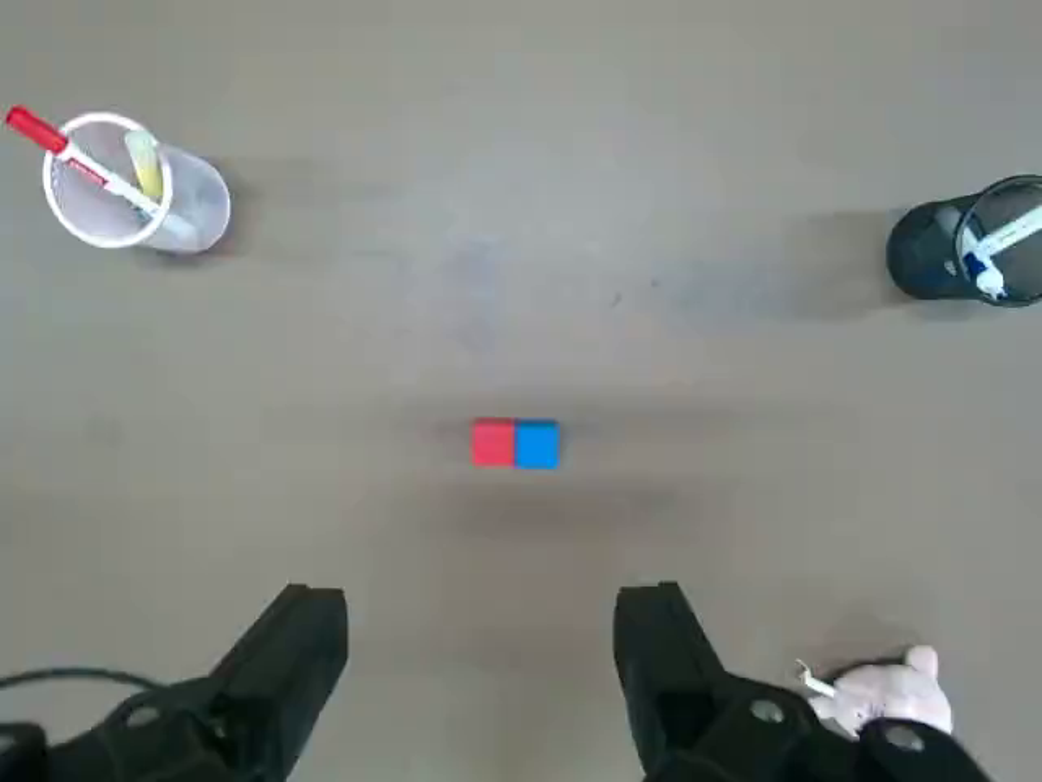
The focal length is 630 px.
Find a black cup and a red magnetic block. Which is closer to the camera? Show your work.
Black cup: pixel (969, 263), depth ~ 45.6 cm
Red magnetic block: pixel (495, 445), depth ~ 52.2 cm
Depths: 45.6 < 52.2
Answer: black cup
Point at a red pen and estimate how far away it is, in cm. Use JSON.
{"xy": [59, 153], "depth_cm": 42.8}
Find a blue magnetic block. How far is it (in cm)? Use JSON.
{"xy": [539, 445], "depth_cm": 52.2}
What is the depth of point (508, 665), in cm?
58.6
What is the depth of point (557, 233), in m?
0.526
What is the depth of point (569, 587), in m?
0.574
